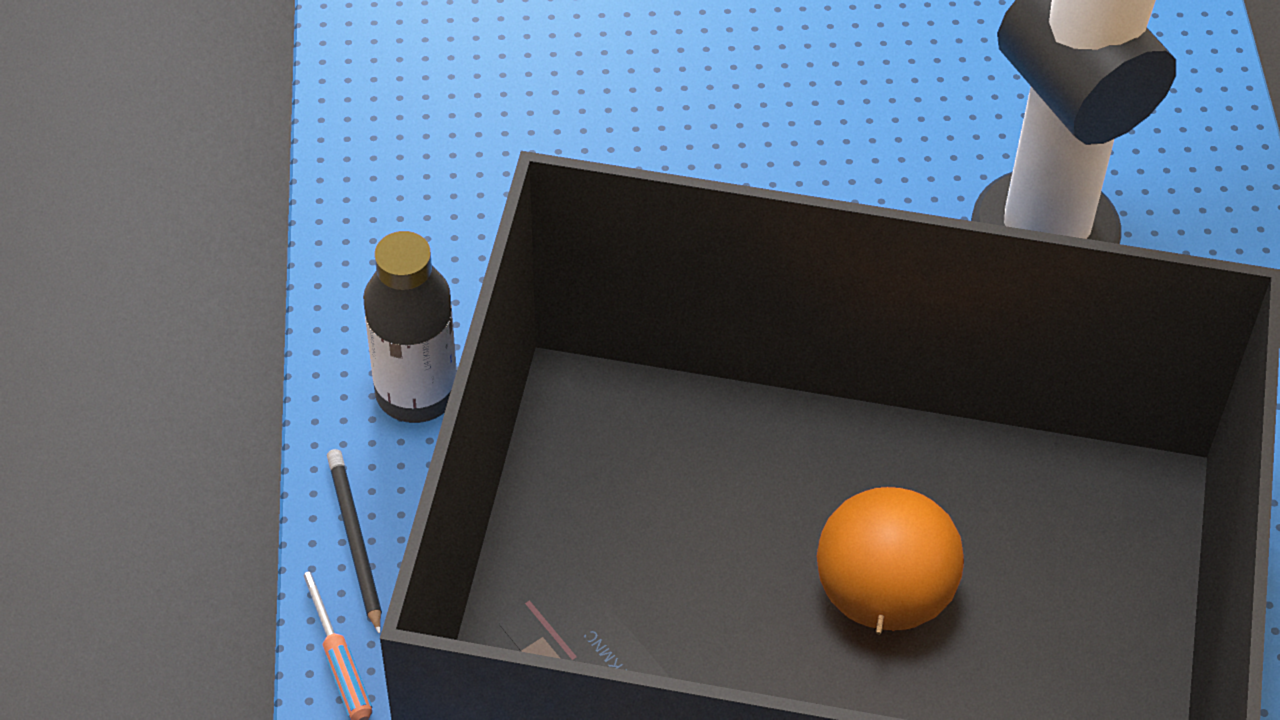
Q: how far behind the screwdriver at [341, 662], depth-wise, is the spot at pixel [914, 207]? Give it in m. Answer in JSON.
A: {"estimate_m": 0.20}
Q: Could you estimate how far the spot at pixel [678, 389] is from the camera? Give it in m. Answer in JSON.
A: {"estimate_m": 1.44}
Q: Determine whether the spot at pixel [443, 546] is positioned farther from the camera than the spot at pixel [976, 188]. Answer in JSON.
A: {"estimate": false}
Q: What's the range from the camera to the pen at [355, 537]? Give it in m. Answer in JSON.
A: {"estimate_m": 1.37}
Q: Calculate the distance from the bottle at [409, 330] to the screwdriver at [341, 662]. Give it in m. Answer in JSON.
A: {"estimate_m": 0.18}
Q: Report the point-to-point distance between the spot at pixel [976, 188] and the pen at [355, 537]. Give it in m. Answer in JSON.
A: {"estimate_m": 0.44}
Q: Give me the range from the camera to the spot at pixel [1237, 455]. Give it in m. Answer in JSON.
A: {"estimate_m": 1.30}
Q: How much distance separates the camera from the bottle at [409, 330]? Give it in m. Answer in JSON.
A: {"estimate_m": 1.36}
